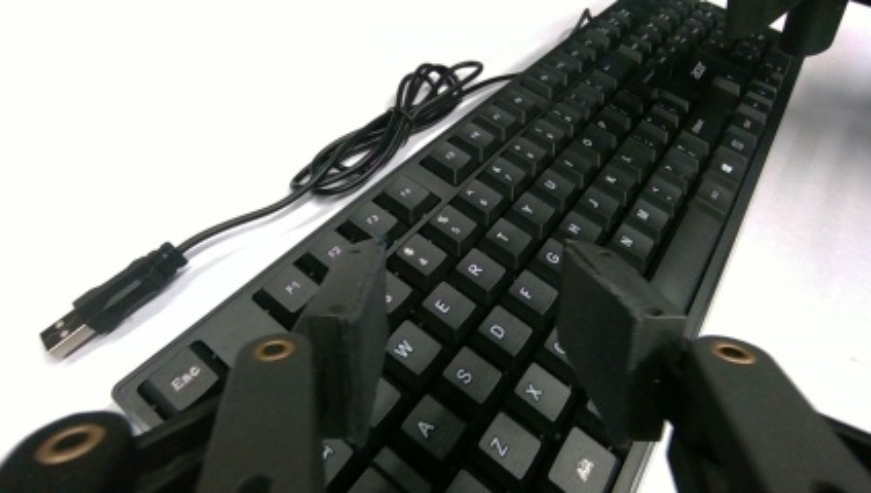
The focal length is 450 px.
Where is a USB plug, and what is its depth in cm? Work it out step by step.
Position in the image: (109, 302)
Edge pixels: (102, 286), (124, 315)
Size in the image = √((124 − 102)² + (315 − 286)²) = 36 px
Actual size ≈ 1.2 cm
Depth = focal length × actual size / size in the image = 450 × 1.2 / 36 = 15.0 cm
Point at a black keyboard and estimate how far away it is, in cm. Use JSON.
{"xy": [609, 153], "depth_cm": 20.9}
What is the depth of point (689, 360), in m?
0.066
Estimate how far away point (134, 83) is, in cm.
22.6
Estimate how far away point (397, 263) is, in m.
0.154
